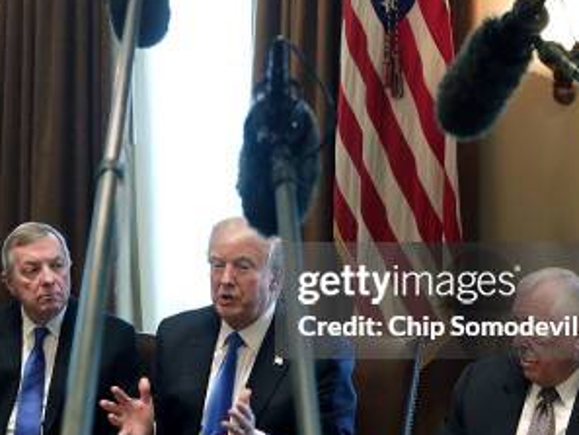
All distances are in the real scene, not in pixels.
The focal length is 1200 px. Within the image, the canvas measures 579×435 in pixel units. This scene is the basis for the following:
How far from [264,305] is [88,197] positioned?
1923mm

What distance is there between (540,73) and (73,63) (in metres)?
1.91

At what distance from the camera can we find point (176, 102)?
5.31m

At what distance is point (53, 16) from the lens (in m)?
4.96

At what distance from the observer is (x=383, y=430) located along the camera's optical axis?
11.1 feet

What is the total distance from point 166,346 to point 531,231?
1.73 meters

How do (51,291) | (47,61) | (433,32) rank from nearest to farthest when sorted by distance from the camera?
(51,291), (433,32), (47,61)

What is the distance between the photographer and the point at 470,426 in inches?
122

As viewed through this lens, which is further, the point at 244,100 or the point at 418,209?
the point at 244,100

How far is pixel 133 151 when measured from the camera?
16.6 feet

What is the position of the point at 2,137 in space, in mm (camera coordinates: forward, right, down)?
(5090, -1239, -345)

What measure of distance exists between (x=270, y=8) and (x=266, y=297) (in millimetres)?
1700

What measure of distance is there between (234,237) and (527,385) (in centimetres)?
84

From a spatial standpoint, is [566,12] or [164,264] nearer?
[566,12]

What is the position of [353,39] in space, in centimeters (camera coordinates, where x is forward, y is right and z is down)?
(429, 23, -63)

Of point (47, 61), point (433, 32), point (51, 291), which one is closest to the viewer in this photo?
point (51, 291)

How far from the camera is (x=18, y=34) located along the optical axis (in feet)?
16.6

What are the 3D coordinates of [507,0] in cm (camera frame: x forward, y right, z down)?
(452, 81, -81)

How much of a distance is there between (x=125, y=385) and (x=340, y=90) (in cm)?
148

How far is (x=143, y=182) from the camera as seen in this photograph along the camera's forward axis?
17.1 ft

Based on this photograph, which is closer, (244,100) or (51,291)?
(51,291)

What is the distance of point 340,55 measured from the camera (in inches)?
177

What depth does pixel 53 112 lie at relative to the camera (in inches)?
196
